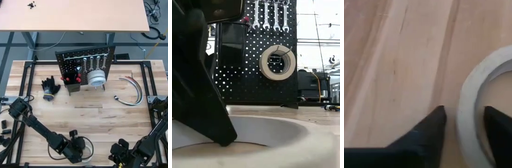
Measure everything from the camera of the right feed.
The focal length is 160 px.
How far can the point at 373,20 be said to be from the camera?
0.124 m

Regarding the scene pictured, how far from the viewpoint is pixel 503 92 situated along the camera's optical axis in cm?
9.8

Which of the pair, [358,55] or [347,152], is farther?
[358,55]

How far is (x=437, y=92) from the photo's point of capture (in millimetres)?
103

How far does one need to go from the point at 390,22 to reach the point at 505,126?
10.3 centimetres

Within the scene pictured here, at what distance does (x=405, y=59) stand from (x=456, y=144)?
2.50 inches

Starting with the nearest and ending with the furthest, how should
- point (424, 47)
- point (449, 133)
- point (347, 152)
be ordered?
point (347, 152) < point (449, 133) < point (424, 47)

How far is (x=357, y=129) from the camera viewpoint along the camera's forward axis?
0.104 metres

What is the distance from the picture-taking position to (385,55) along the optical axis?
0.116 metres

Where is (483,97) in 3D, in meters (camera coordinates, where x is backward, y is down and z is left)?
(-0.100, 0.008, -0.035)

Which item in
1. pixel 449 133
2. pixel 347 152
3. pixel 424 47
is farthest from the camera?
pixel 424 47

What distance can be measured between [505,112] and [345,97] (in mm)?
100

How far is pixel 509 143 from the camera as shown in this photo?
6.6 cm

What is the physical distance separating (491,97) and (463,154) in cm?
3.9

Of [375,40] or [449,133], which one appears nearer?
[449,133]

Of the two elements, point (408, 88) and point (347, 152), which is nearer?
point (347, 152)

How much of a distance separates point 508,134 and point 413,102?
5.9cm

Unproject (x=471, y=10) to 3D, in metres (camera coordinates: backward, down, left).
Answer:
(-0.121, -0.055, -0.032)

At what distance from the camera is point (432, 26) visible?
11.9 cm

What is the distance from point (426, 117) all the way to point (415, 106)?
0.063 feet

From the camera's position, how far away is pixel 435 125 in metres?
0.078

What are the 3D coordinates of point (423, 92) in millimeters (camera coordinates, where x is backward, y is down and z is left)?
(-105, 5, 2)

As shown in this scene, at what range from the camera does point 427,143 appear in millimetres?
63
